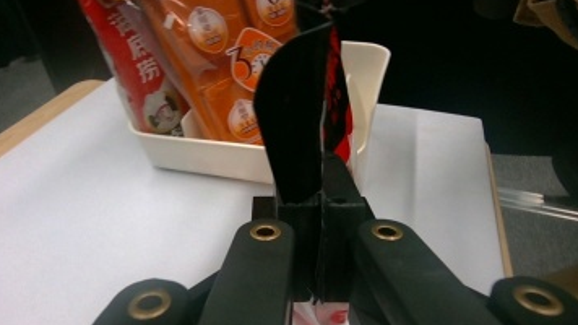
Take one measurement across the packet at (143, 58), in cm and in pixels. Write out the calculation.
Real size ≈ 4.2 cm
Endpoints: (114, 73), (159, 50)
Size in the image = √((159 − 114)² + (73 − 50)²) = 51 px
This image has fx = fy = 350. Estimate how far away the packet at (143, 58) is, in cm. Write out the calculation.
Depth = focal length × real size ÷ size in the image = 350 × 4.2 ÷ 51 = 28.8 cm
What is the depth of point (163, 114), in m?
0.326
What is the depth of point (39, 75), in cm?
204.2
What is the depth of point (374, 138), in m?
0.394
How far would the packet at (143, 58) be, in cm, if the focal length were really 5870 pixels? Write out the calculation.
Depth = focal length × real size ÷ size in the image = 5870 × 4.2 ÷ 51 = 483.4 cm
